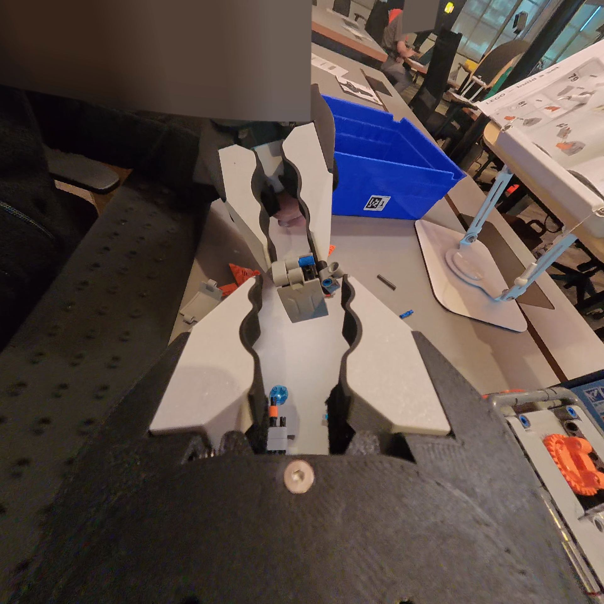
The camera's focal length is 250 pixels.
(1) Depth reading at the bin at pixel [388, 163]? Report lengths in millimeters. Number only.
Solution: 354
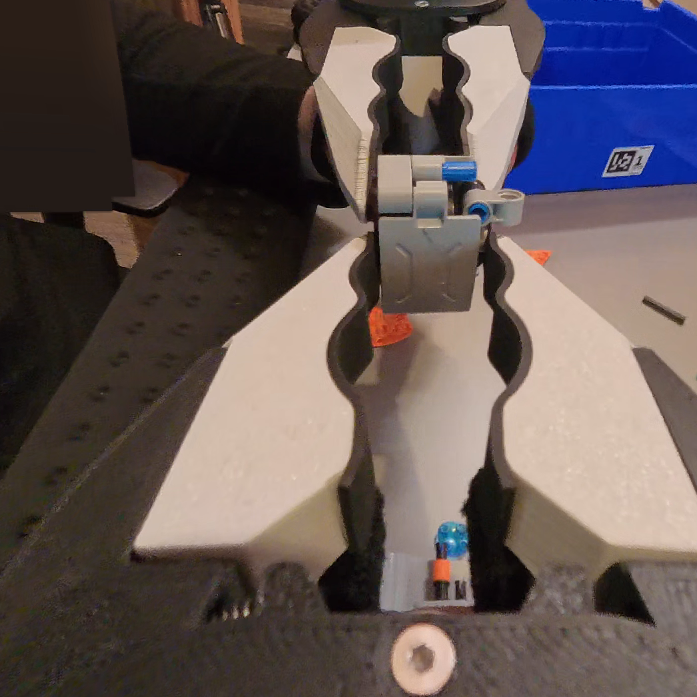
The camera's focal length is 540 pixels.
(2) Depth reading at the spot at pixel [437, 266]? Report lengths in millimeters. Number only.
Solution: 128
